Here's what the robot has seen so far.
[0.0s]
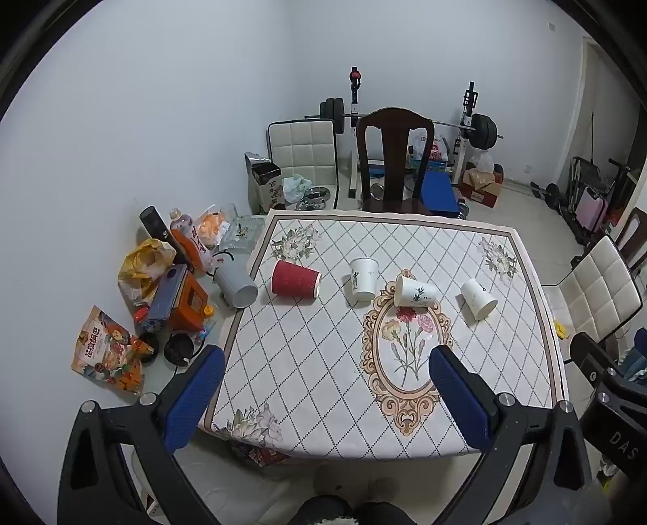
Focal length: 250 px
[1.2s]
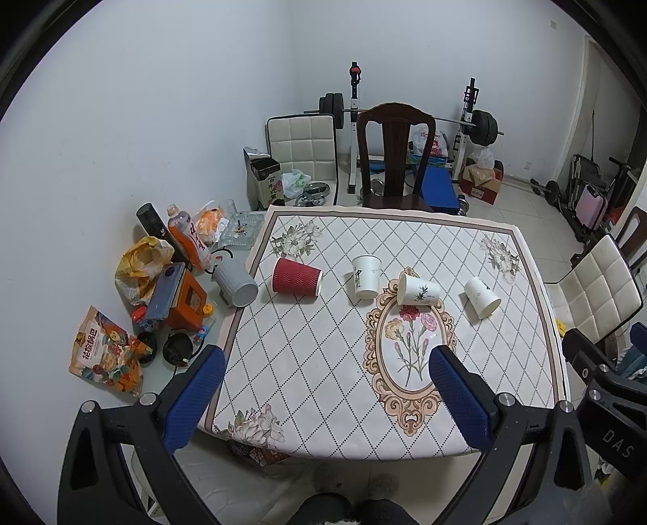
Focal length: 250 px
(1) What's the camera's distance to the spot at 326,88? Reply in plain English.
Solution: The spot at 326,88 sits about 1746 mm away.
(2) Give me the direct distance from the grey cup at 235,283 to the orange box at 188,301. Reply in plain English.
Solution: I get 132 mm.
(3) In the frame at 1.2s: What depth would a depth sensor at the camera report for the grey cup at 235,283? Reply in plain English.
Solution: I'd say 558 mm.
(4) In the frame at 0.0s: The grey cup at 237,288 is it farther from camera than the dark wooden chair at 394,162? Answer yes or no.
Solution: No
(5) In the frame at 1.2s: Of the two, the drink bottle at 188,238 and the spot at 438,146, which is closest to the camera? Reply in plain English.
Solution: The drink bottle at 188,238 sits closer.
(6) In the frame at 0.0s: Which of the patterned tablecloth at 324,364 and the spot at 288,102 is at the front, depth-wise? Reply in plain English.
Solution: Closer: the patterned tablecloth at 324,364
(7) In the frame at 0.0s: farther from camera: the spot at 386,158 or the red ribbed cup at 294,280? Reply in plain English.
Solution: Farther: the spot at 386,158
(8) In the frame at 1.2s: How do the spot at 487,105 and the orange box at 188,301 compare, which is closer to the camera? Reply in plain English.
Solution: Pretty sure it's the orange box at 188,301.
